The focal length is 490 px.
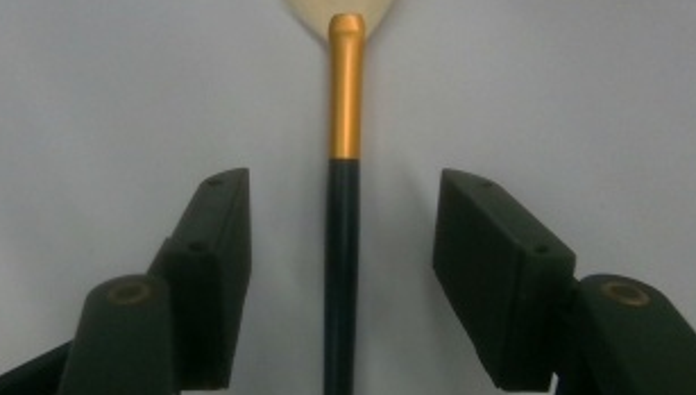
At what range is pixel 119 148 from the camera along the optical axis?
124mm

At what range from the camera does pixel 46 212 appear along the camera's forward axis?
124 millimetres

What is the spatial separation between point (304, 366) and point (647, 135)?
10.2 cm

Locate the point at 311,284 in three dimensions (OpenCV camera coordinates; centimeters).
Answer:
(-0.9, 2.2, 12.5)

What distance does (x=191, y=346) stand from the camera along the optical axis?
0.072m

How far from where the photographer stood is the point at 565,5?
0.420 feet

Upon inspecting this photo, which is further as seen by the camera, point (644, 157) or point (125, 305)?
point (644, 157)

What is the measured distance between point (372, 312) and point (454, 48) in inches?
2.74

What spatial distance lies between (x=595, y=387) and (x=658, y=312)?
0.042 ft

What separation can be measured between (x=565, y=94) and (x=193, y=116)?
95 millimetres

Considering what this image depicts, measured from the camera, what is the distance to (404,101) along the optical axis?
0.127 m

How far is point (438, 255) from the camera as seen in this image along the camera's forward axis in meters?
0.106

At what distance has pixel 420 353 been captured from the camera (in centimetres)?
12.6

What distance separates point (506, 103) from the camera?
0.127m

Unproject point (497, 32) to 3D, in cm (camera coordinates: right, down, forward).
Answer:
(3.8, -4.2, 12.7)

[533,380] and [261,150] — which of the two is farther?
[261,150]

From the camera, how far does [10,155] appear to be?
124mm

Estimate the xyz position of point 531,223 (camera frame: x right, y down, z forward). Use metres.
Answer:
(0.029, 0.004, 0.081)

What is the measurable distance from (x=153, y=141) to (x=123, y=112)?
1.1 centimetres

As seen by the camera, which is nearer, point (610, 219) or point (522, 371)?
point (522, 371)

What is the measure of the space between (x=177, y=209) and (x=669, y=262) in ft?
0.400
